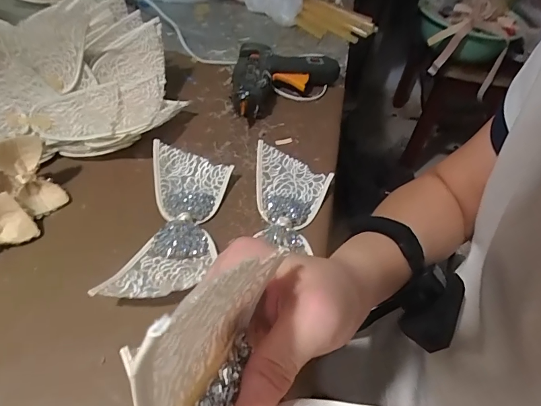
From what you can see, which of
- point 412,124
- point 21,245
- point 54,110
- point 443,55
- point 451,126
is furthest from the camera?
point 412,124

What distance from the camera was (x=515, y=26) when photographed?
110.6 cm

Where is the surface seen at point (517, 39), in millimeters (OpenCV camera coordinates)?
(706, -467, 1104)

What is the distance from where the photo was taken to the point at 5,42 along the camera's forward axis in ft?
1.484

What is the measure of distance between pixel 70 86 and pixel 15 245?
23.5 centimetres

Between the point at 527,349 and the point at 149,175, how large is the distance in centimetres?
41.6

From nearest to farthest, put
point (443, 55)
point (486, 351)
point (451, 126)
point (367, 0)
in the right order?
point (486, 351), point (443, 55), point (367, 0), point (451, 126)

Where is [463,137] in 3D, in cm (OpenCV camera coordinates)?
(77.4, -26.4, 154.9)

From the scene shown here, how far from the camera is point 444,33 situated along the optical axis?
1109 mm

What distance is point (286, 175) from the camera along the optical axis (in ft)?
1.548

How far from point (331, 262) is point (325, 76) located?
476 millimetres

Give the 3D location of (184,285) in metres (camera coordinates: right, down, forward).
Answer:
(-0.077, 0.074, 0.347)

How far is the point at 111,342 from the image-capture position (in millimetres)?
324

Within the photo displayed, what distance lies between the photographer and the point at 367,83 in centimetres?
164.9

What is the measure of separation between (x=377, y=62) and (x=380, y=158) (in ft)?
1.457

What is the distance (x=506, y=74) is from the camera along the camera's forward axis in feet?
3.755

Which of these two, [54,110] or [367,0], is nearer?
[54,110]

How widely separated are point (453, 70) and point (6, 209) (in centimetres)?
117.7

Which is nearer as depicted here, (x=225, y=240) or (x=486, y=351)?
(x=486, y=351)

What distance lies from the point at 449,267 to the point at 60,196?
0.404 m

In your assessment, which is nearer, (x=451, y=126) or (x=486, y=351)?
(x=486, y=351)

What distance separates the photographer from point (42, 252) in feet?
1.268

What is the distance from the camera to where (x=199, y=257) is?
0.386 m
